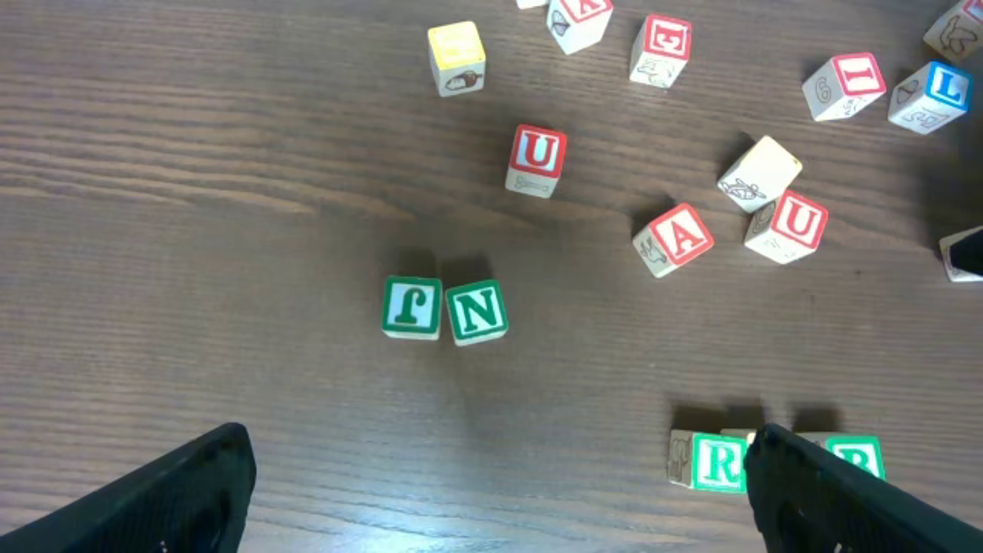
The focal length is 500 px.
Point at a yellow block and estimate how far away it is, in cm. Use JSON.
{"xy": [455, 40], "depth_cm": 30.6}
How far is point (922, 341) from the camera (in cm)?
31.5
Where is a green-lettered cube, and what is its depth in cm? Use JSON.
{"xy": [415, 294], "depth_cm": 26.8}
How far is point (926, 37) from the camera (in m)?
0.367
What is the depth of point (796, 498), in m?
0.077
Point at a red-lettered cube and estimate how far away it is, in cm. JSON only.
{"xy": [673, 238], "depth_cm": 28.6}
